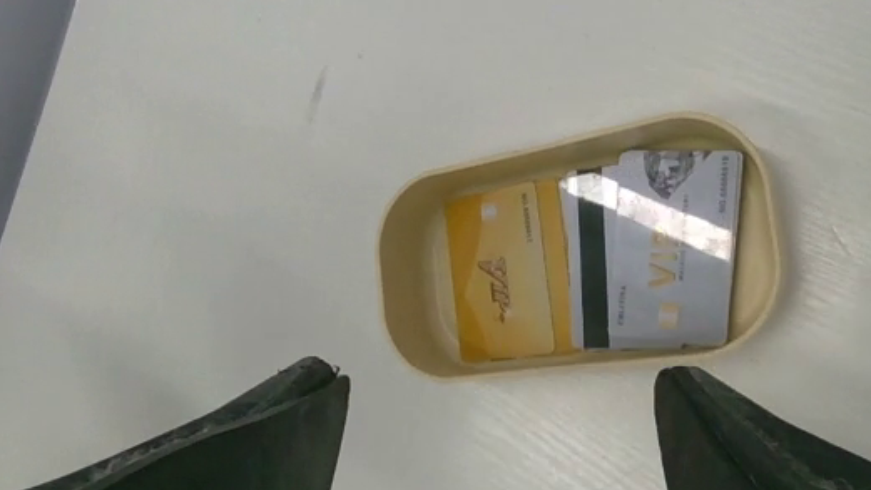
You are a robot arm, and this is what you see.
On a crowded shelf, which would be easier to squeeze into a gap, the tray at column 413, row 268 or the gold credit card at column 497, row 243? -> The gold credit card.
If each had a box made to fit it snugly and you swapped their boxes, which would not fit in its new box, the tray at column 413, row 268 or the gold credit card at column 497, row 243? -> The tray.
